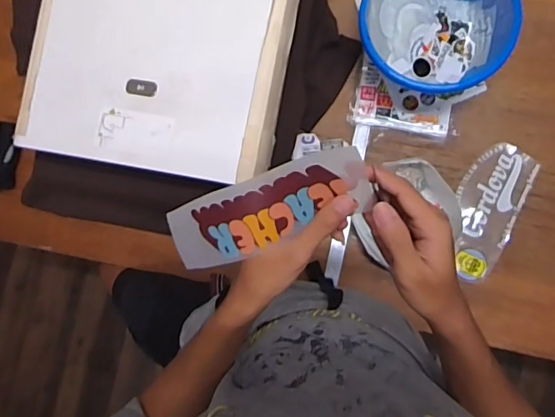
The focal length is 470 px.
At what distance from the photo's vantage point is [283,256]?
378 millimetres

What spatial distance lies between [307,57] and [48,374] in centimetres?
143.9

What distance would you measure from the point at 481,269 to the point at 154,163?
0.566m

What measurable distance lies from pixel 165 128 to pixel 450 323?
49.3cm

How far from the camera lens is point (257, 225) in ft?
1.227

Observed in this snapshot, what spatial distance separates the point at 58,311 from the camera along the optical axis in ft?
5.294

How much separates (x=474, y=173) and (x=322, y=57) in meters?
0.337

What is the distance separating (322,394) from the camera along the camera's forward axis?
0.408 m

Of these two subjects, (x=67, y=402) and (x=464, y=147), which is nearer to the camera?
(x=464, y=147)

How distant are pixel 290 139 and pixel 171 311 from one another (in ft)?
1.159

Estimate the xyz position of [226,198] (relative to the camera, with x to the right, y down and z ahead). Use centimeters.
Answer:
(-4.1, -0.8, 37.2)

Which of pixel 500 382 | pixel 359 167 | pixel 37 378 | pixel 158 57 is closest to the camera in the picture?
pixel 359 167

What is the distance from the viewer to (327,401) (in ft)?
1.296

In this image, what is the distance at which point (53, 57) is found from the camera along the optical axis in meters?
0.726

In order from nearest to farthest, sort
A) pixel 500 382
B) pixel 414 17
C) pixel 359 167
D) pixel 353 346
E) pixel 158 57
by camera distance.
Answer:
pixel 359 167
pixel 500 382
pixel 353 346
pixel 158 57
pixel 414 17

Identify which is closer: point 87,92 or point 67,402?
point 87,92

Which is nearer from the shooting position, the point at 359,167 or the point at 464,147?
the point at 359,167

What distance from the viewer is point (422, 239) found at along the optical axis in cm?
36.5

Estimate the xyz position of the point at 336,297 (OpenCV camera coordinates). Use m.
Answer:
(0.078, 0.118, 0.619)

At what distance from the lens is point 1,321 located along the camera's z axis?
165.4 cm

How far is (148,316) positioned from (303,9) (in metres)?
0.563

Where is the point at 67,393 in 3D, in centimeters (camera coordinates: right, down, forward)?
(-73.3, 64.5, 162.9)

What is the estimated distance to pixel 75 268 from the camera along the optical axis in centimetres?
158.9
